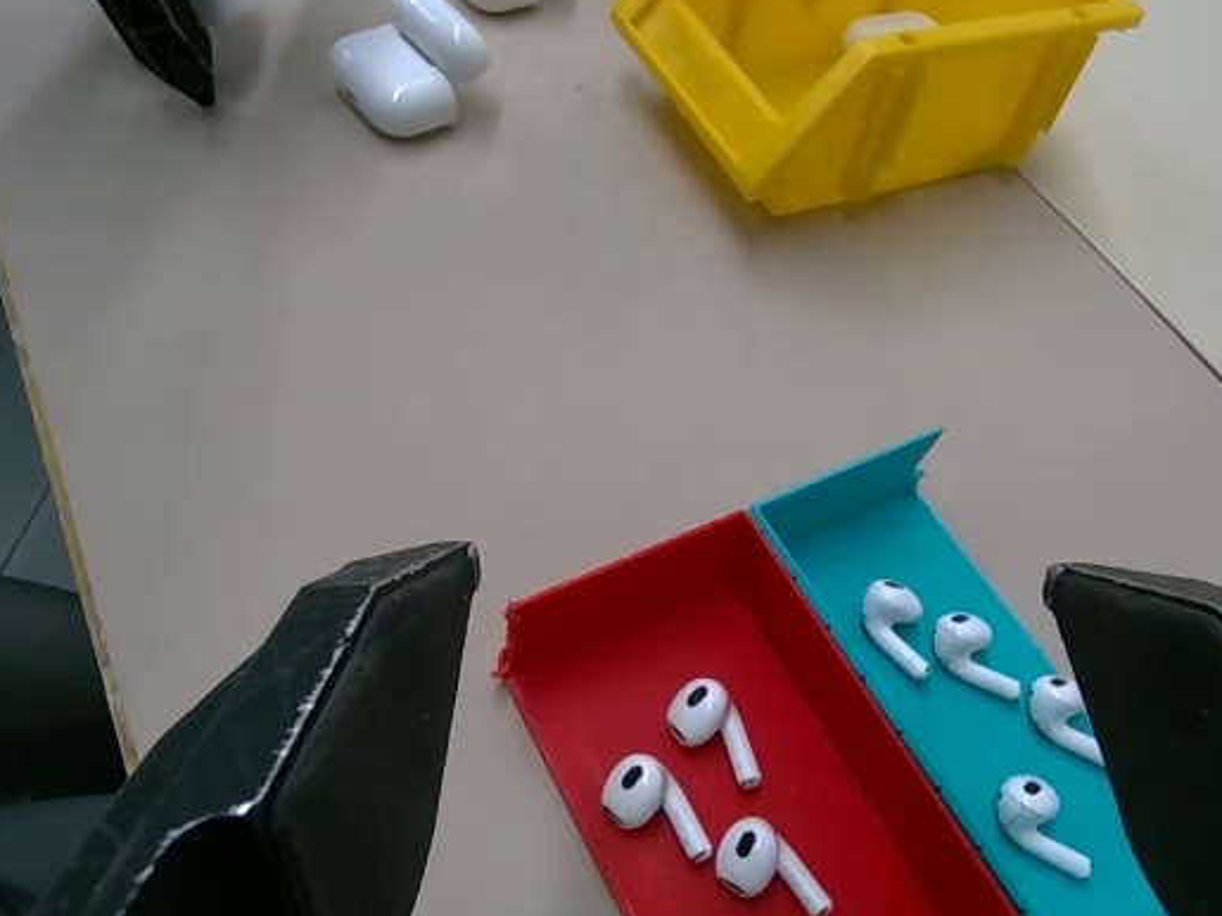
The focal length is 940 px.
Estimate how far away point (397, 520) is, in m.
0.270
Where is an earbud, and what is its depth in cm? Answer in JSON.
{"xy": [1028, 803], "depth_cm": 24.3}
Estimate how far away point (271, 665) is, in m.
0.067
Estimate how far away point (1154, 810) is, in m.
0.083
